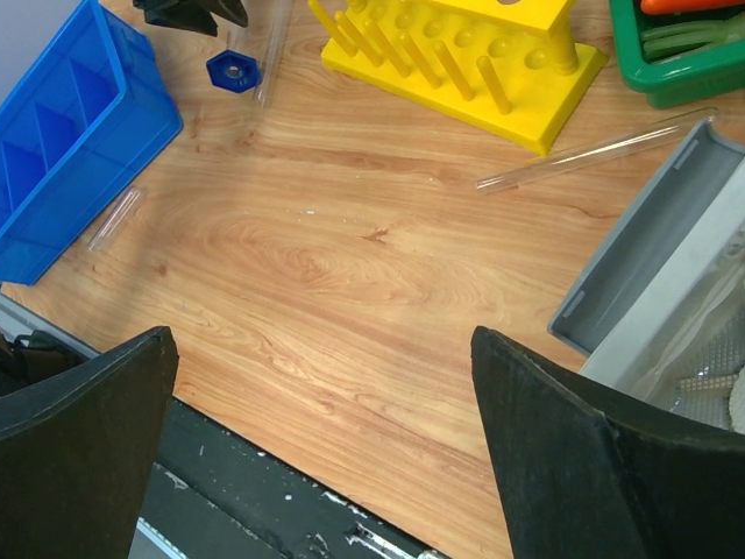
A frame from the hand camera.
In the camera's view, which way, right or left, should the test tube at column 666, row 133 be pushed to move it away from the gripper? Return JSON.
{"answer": "right"}

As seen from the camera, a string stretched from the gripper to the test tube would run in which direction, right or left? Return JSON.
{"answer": "right"}

